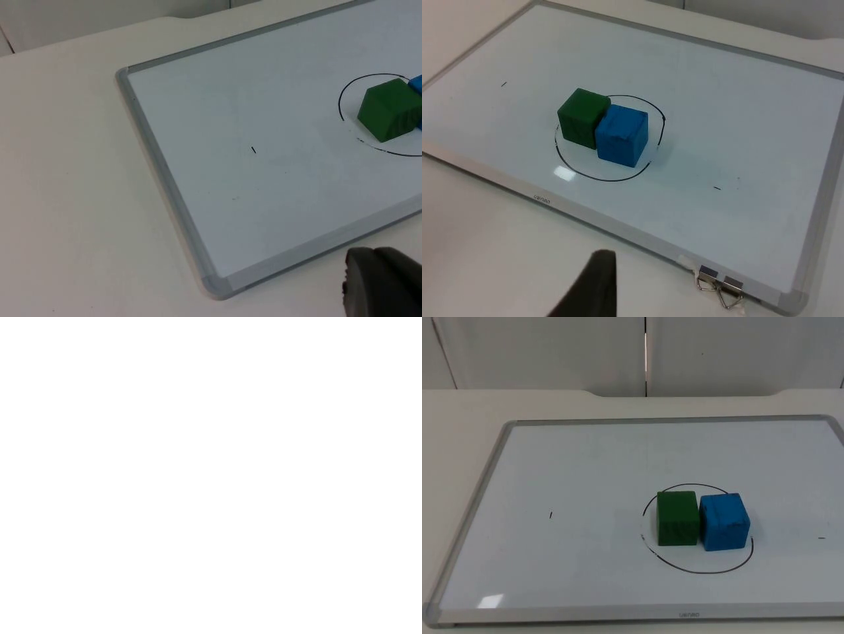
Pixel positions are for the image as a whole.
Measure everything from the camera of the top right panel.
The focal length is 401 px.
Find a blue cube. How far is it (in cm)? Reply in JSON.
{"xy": [622, 134], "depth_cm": 45.3}
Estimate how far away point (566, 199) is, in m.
0.46
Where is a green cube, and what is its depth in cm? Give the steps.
Pixel: (581, 117)
Endpoints: (572, 141), (589, 92)
Apparent span = √((589 − 572)² + (141 − 92)²) = 52 px
Actual span ≈ 6.5 cm
Depth = focal length × actual span / apparent span = 401 × 6.5 / 52 = 50.1 cm
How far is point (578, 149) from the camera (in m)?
0.51
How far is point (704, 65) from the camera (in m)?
0.61
